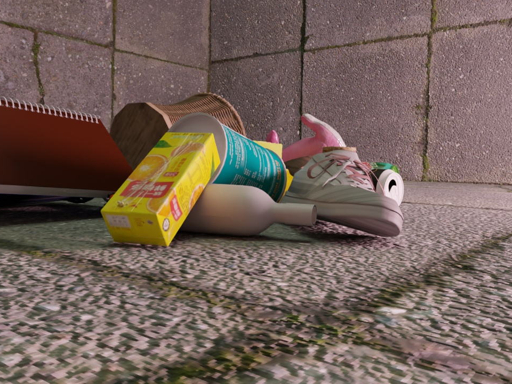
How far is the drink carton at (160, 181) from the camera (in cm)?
47.3
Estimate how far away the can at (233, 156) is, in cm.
62.3
